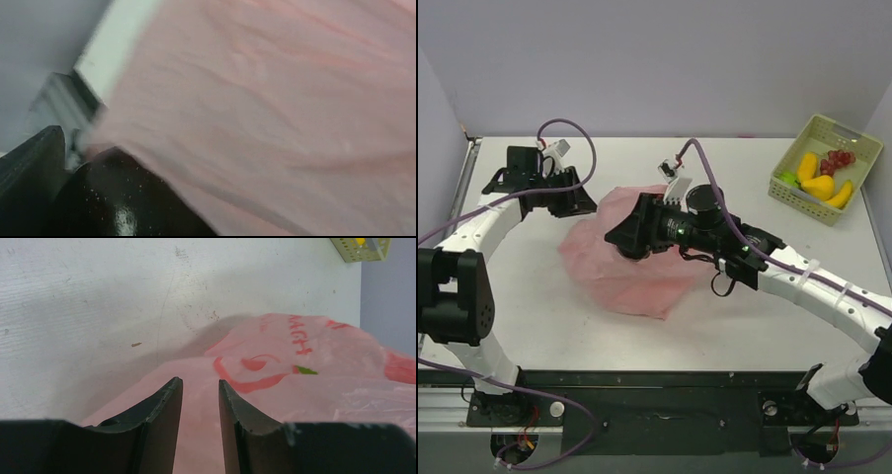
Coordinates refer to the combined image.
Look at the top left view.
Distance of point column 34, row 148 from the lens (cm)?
11.1 cm
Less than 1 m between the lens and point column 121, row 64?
Yes
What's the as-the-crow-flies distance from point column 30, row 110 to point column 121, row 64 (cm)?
25.0 cm
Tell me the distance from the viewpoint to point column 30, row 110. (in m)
0.726 m
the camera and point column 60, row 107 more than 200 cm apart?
No
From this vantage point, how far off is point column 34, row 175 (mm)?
100 mm
